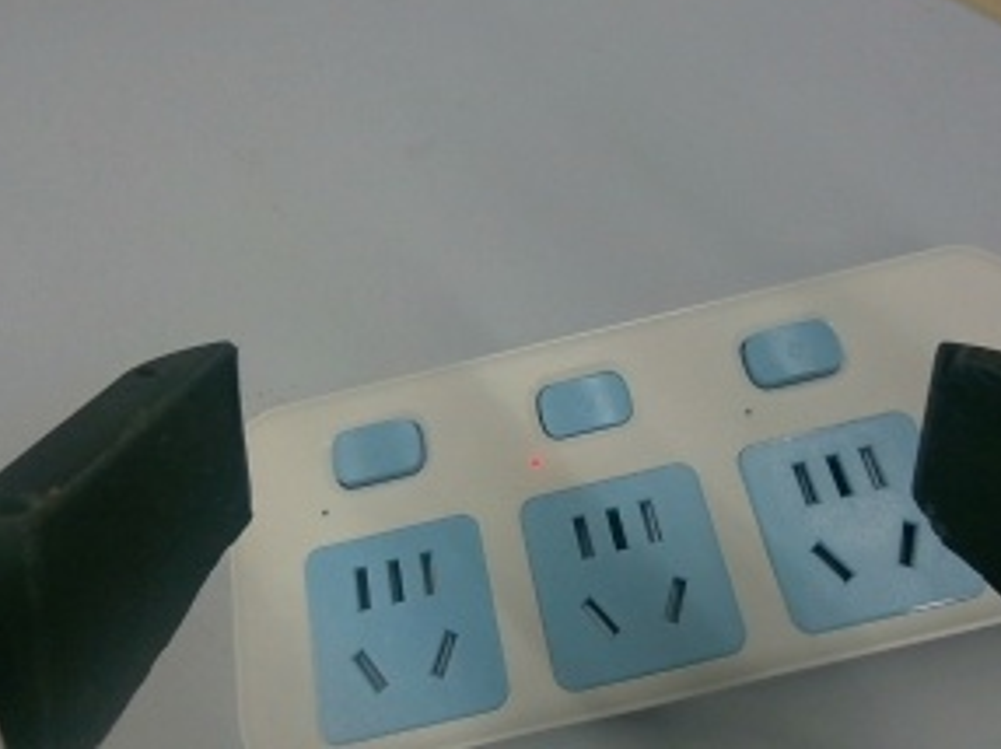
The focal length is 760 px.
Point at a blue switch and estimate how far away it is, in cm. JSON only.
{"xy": [586, 407], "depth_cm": 14.9}
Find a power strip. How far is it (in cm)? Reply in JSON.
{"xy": [589, 526], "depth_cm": 14.0}
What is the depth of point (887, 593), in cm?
12.9
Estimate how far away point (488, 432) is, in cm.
15.0
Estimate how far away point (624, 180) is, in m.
0.206
